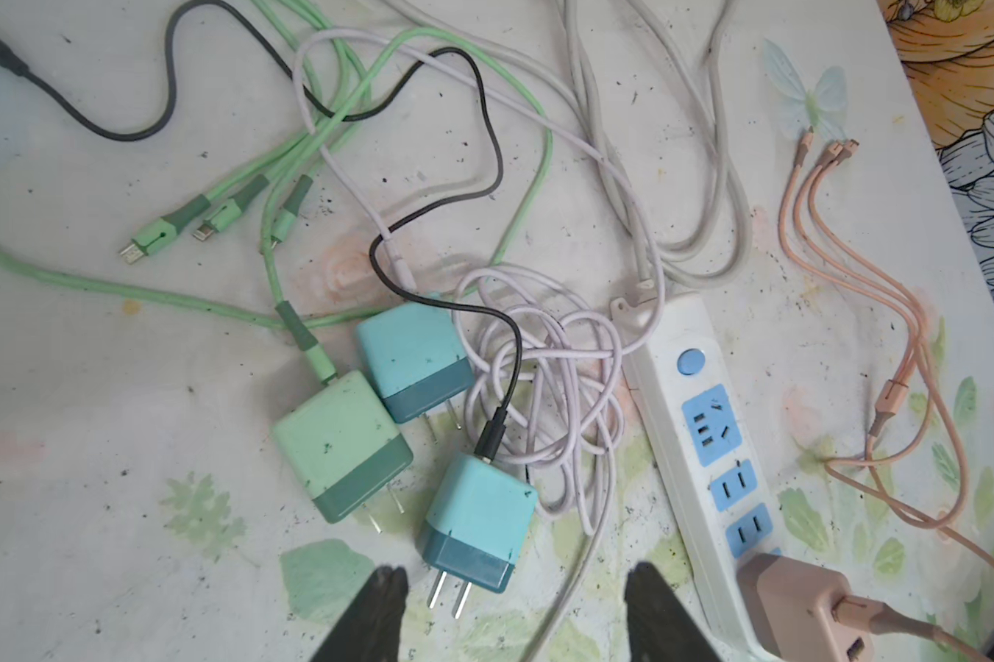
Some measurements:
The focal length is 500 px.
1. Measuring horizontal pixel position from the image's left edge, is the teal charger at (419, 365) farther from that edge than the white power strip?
no
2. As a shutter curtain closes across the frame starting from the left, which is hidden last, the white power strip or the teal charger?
the white power strip
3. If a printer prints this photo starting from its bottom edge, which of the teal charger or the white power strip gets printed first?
the white power strip
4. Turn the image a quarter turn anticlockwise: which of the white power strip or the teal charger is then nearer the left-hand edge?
the teal charger
